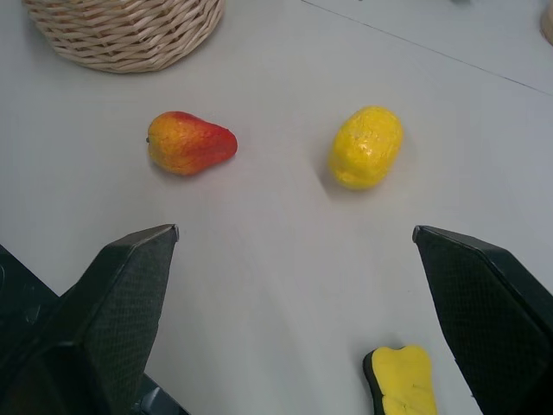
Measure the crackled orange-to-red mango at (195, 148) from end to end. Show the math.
Physical size ≈ 6.6 cm
Endpoints: (148, 130), (224, 160)
Apparent size = √((224 − 148)² + (160 − 130)²) = 82 px
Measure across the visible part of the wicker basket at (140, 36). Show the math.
Physical size ≈ 15.7 cm
Endpoints: (46, 36), (206, 36)
Apparent size = 206 − 46 = 160 px
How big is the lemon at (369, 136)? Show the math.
Physical size ≈ 7.4 cm
Endpoints: (345, 186), (384, 108)
Apparent size = √((384 − 345)² + (186 − 108)²) = 87 px
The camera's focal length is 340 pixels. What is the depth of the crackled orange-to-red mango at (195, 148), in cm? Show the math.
Distance = focal length × physical size / apparent size = 340 × 6.6 / 82 = 27.4 cm
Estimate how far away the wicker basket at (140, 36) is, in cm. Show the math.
Distance = focal length × physical size / apparent size = 340 × 15.7 / 160 = 33.4 cm
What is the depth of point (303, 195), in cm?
29.5
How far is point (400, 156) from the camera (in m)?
0.311
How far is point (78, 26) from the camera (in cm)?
30.8
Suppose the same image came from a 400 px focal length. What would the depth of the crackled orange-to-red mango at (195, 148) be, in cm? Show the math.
Distance = focal length × physical size / apparent size = 400 × 6.6 / 82 = 32.2 cm
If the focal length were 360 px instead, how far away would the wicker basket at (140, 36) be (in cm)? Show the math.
Distance = focal length × physical size / apparent size = 360 × 15.7 / 160 = 35.3 cm
